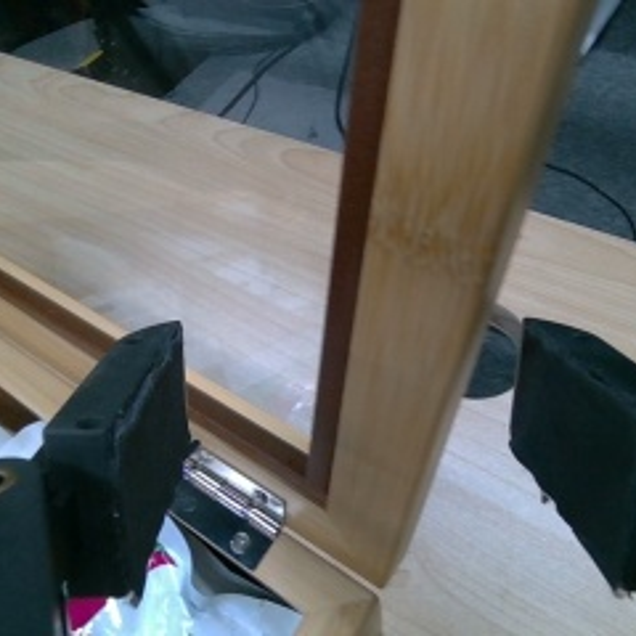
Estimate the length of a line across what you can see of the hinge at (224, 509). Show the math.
Actual size ≈ 1.8 cm
Edge pixels: (205, 539), (244, 479)
Size in the image = √((244 − 205)² + (539 − 479)²) = 72 px
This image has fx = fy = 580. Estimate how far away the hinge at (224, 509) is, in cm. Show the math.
Distance from the camera = focal length × actual size / size in the image = 580 × 1.8 / 72 = 14.5 cm
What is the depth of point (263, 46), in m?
1.574
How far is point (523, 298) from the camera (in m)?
0.256
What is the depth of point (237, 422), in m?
0.141
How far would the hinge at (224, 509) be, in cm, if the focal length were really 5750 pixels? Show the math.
Distance from the camera = focal length × actual size / size in the image = 5750 × 1.8 / 72 = 143.8 cm
